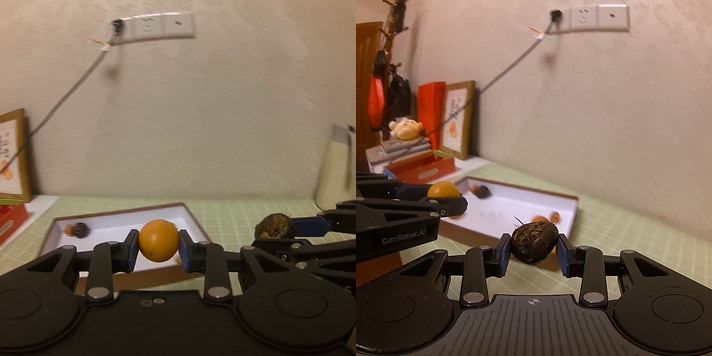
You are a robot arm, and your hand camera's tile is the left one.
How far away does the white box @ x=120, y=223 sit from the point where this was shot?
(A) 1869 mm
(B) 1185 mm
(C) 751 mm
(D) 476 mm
(D)
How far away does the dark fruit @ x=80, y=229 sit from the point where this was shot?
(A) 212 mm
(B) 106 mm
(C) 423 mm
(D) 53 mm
(C)
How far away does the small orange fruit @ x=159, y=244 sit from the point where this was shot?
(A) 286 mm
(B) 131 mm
(B)
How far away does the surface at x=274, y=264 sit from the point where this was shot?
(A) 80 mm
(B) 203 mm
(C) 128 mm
(A)
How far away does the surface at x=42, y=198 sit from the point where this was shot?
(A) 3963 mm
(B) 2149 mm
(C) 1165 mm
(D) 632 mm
(D)
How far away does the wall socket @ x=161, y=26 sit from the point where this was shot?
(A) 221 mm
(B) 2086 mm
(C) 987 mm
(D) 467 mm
(D)
